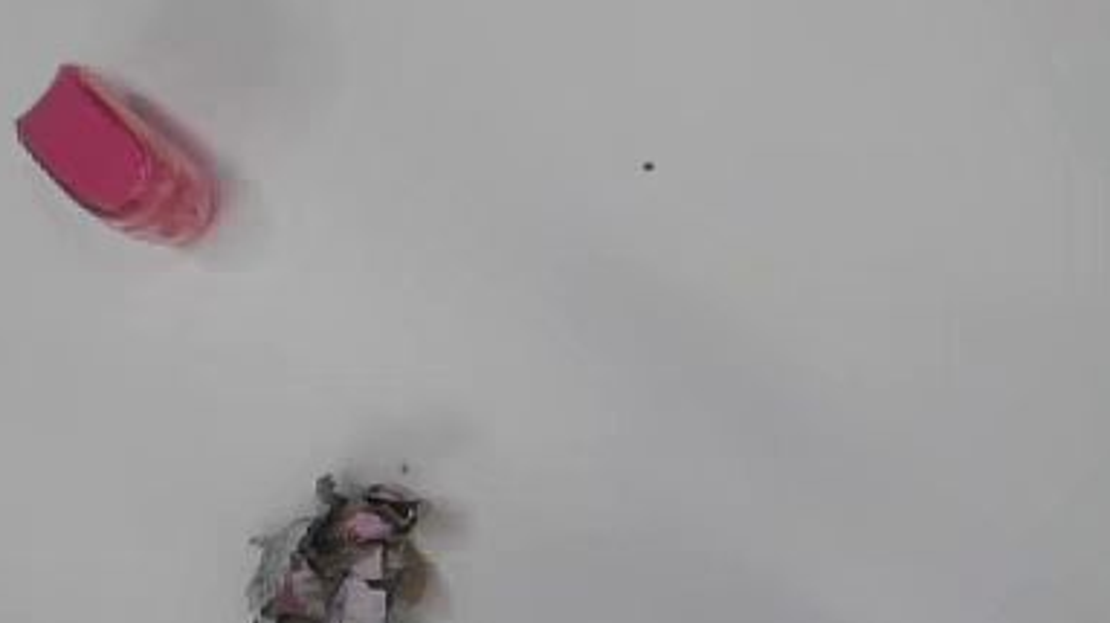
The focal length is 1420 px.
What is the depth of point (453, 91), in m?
0.300
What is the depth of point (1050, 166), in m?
0.280
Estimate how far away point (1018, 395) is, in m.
0.282
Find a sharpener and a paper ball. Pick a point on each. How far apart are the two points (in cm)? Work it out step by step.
Sharpener: at (120, 155), depth ~ 27.6 cm
Paper ball: at (331, 601), depth ~ 28.7 cm
Difference in the image plane ~ 9.6 cm
Depth difference = 28.7 - 27.6 = 1.1 cm
Distance = sqrt(difference in the image plane**2 + depth difference**2) = sqrt(9.6**2 + 1.1**2) = 9.7 cm
